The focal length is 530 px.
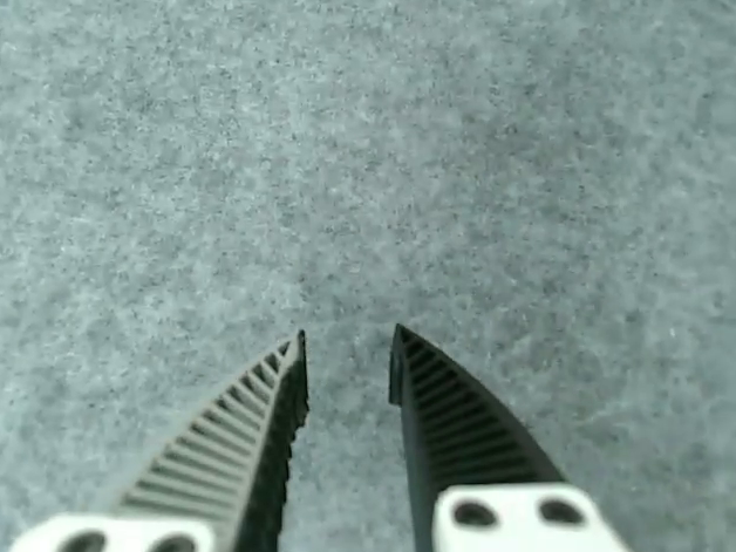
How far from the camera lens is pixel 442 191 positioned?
0.518 ft

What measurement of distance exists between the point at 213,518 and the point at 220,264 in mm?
85

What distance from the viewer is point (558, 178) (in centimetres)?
16.3

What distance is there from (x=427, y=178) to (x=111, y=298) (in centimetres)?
9.5

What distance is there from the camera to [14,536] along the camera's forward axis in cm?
13.3

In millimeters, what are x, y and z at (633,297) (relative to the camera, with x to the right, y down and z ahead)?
(80, 6, 164)

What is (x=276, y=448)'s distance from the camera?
9.7 centimetres

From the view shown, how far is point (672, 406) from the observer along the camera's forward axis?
163mm

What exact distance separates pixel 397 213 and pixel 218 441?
8.7 centimetres

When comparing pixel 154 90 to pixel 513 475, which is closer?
pixel 513 475

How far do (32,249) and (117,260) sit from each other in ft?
0.08

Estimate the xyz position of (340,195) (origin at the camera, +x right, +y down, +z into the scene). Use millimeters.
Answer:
(-8, -24, 154)

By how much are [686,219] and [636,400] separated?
0.06m

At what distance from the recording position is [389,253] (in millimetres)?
153

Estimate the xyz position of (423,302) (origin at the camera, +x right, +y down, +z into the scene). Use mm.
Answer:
(16, 8, 152)

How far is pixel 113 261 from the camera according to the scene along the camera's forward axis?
0.15 metres

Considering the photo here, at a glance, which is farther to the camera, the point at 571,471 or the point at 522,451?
the point at 571,471

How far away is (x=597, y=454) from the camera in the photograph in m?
0.16

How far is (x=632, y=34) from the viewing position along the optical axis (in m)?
0.17

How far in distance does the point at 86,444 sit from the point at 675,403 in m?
0.17

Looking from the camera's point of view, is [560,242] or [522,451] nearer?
[522,451]
